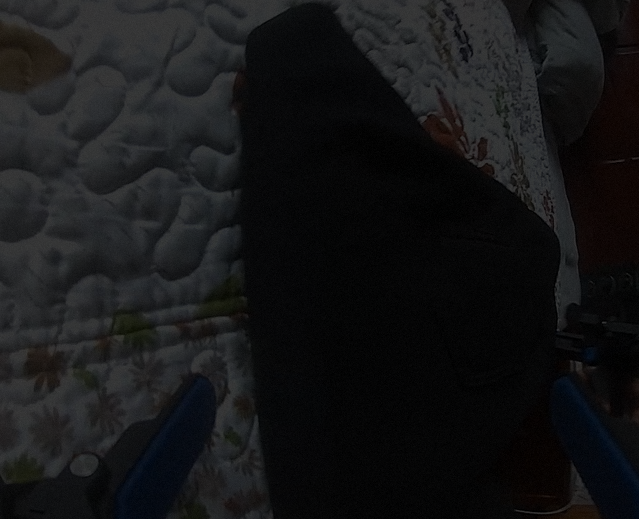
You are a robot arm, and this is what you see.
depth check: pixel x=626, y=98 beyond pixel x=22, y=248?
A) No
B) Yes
B) Yes

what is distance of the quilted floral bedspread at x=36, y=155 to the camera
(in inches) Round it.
4 inches.

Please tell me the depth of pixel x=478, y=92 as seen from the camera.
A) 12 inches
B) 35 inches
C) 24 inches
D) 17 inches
D) 17 inches

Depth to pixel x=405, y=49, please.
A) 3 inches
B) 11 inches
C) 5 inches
B) 11 inches

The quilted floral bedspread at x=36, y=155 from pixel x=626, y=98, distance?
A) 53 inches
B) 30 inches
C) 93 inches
A) 53 inches

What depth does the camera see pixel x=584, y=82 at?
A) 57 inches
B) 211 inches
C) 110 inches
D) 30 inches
D) 30 inches

